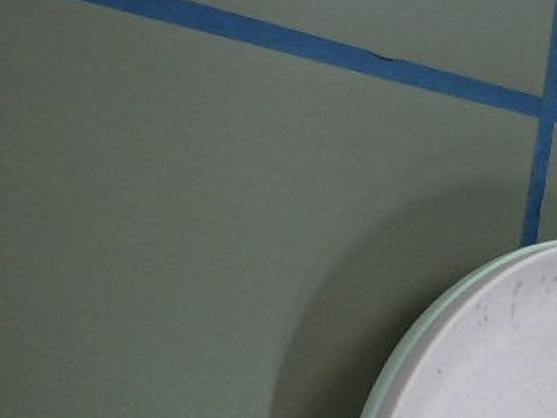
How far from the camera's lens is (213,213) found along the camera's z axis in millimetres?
291

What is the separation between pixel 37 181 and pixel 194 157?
0.058 m

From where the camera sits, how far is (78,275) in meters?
0.272

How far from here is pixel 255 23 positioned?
292mm

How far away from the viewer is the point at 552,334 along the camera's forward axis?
0.351 meters

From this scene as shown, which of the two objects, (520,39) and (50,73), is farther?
(520,39)

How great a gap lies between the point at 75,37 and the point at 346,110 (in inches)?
4.44

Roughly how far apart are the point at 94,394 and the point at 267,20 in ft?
0.513

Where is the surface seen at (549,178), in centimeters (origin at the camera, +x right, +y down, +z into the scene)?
(13.1, -1.5, 36.2)

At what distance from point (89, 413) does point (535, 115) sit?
9.37 inches

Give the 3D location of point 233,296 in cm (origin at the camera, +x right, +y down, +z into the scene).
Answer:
(-1.8, 3.4, 29.7)

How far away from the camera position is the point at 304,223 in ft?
1.011

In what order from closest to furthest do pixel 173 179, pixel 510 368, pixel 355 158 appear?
1. pixel 173 179
2. pixel 355 158
3. pixel 510 368

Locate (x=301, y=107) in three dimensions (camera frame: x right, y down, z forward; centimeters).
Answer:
(0.9, -4.1, 30.3)

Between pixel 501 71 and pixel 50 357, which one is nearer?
pixel 50 357

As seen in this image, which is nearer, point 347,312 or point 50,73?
point 50,73

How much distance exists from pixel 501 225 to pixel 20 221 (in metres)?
0.214

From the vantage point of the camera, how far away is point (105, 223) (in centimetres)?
27.4

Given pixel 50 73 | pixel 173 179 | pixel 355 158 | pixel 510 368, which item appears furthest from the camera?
pixel 510 368

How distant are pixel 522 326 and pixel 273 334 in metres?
0.118

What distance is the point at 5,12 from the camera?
0.254 m

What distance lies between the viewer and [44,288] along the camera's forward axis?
267 mm

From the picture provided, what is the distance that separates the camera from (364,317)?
0.324 meters
